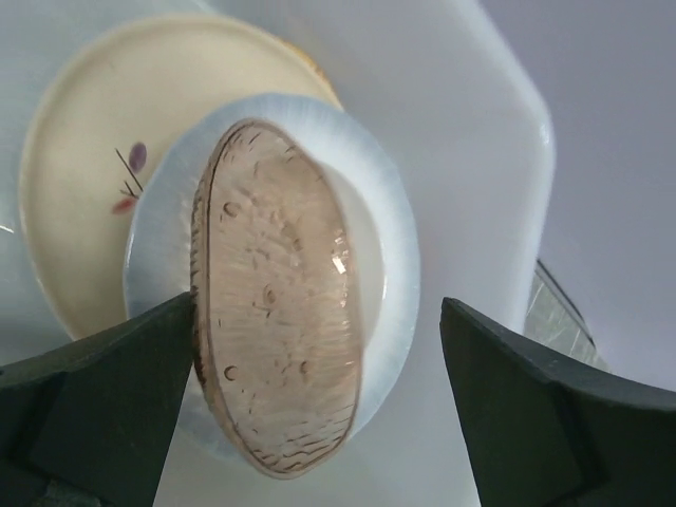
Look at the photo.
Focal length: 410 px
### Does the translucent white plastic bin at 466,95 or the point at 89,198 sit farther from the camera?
translucent white plastic bin at 466,95

